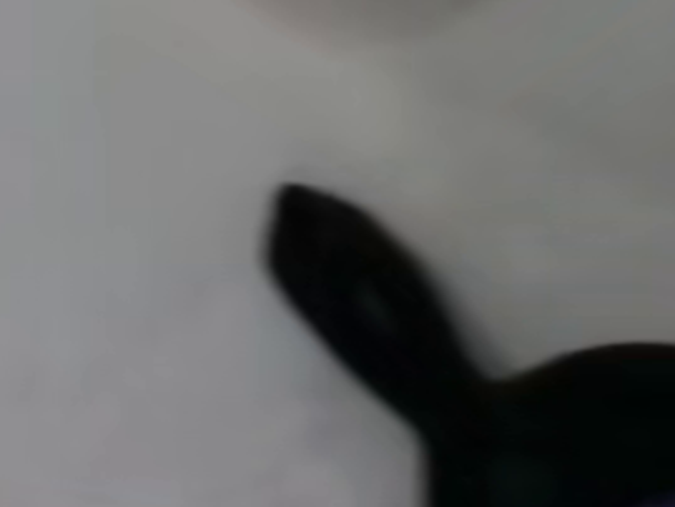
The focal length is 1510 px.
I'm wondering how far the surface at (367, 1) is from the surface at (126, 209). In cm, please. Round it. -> Approx. 7 cm
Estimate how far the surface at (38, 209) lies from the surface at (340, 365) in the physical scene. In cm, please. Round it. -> Approx. 8 cm
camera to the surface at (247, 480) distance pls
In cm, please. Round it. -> Approx. 30 cm
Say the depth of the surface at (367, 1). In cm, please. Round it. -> Approx. 30 cm
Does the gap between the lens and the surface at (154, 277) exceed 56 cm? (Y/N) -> N
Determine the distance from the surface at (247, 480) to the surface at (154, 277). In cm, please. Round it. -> Approx. 5 cm
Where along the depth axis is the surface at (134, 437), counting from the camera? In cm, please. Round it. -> Approx. 31 cm
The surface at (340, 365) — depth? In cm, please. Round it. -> Approx. 30 cm
